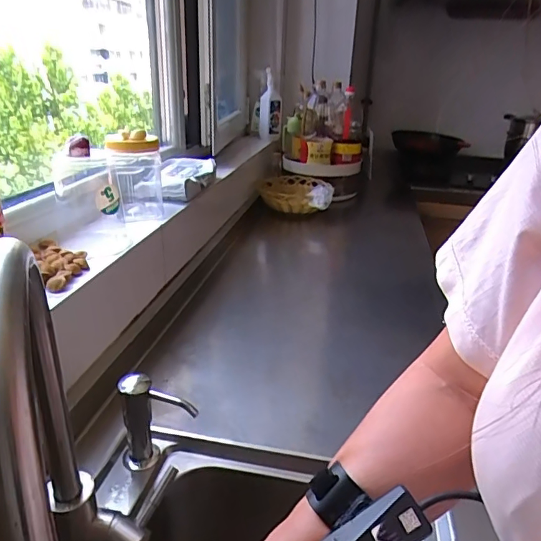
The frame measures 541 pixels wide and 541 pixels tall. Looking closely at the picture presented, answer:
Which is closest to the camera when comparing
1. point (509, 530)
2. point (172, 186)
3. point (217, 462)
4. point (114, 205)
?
point (509, 530)

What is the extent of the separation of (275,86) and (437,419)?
1.550 metres

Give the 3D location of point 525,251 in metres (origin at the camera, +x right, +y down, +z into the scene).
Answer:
(0.151, -0.011, 0.274)

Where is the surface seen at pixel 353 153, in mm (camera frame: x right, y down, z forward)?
(282, -401, 1575)

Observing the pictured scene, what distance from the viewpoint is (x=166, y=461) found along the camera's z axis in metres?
0.584

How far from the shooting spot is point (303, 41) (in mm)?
1675

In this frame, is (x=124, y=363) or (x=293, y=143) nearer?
(x=124, y=363)

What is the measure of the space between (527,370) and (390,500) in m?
0.130

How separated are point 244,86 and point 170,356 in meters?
1.182

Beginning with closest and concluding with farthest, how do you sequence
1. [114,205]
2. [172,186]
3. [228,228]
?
[114,205], [172,186], [228,228]

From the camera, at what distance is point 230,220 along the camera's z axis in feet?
4.086

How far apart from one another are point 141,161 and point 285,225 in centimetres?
70.4

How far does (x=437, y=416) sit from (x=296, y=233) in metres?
1.120

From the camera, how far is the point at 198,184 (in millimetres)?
982

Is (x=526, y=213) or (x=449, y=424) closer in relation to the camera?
(x=526, y=213)

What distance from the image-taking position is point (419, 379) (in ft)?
1.200

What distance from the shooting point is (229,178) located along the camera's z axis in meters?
1.222

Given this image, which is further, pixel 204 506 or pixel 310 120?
pixel 310 120

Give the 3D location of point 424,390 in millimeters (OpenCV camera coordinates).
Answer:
(119, 93, 356)

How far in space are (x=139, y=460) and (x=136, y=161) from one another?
46.6cm

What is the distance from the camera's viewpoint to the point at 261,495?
58.0 centimetres

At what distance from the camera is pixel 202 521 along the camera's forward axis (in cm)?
60.1

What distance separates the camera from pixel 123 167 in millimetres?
763
